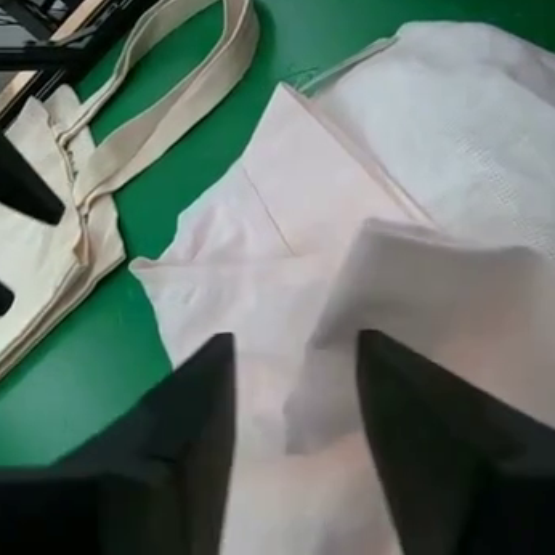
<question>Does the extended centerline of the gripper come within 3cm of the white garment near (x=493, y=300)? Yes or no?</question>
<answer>No.</answer>
